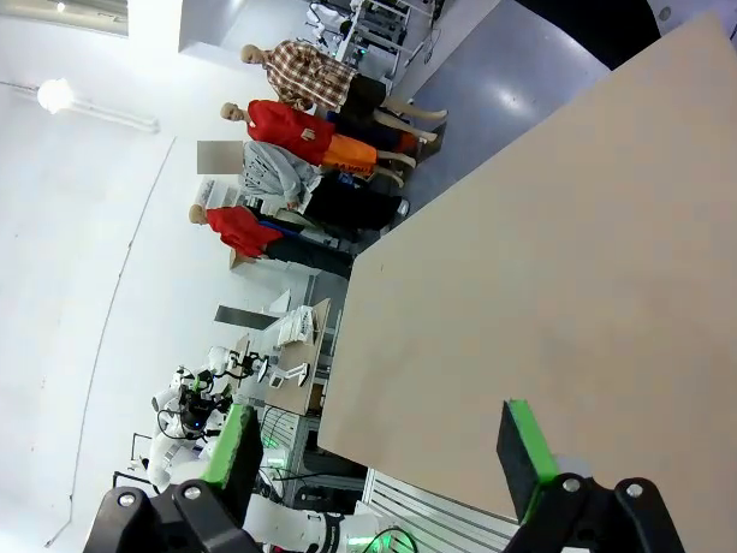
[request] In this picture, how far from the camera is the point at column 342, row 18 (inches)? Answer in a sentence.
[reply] The camera sees the point at column 342, row 18 at a depth of 170.8 inches.
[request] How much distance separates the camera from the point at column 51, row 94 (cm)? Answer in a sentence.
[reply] From the lens, the point at column 51, row 94 is about 258.0 centimetres away.
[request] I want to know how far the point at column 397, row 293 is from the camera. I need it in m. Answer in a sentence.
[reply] The distance from the camera to the point at column 397, row 293 is 0.994 metres.
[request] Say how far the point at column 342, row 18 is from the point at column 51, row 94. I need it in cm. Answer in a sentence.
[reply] The Euclidean distance from the point at column 342, row 18 to the point at column 51, row 94 measures 317.8 centimetres.
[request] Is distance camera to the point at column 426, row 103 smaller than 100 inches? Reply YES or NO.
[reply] NO
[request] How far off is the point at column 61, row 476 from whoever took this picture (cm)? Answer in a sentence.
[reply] In camera coordinates, the point at column 61, row 476 has a depth of 357.9 centimetres.
